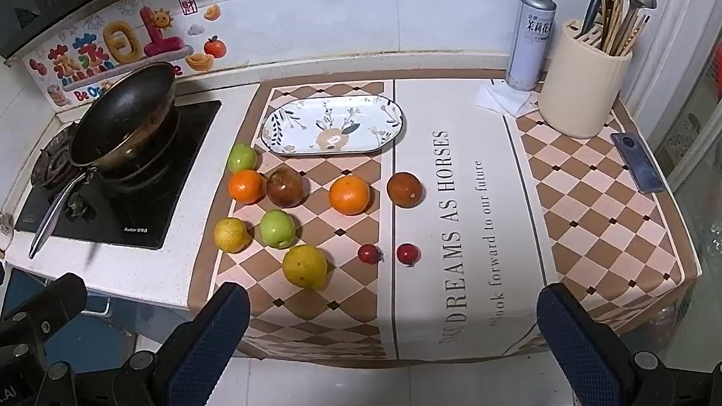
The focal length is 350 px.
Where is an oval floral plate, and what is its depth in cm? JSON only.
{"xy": [349, 125], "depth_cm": 68.2}
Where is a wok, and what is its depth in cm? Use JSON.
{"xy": [120, 122], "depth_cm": 65.3}
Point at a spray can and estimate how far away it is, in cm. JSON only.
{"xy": [536, 8], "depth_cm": 57.8}
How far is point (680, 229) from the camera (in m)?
0.500
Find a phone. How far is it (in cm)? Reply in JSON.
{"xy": [637, 157], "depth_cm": 60.2}
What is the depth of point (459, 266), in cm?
50.4
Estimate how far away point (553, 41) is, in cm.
71.1
